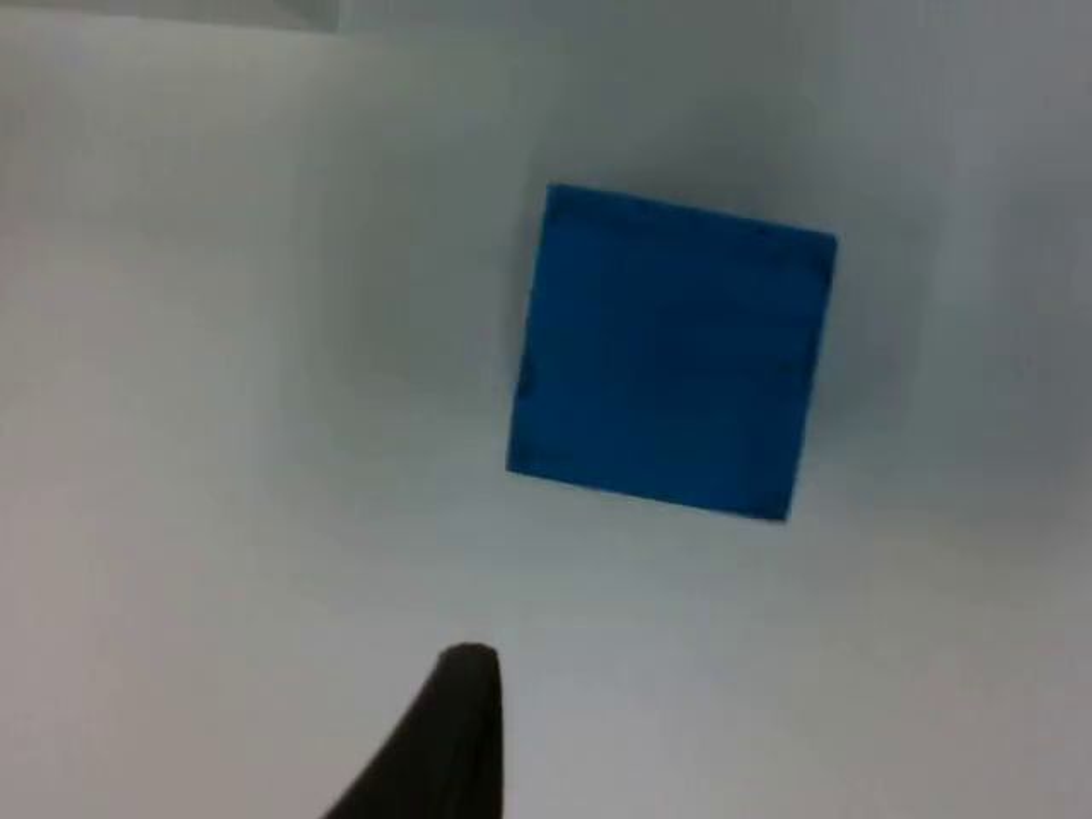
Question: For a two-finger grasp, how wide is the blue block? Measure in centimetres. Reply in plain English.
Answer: Looks like 4.9cm.

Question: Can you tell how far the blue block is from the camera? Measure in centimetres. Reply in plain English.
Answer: Close to 17.6cm.

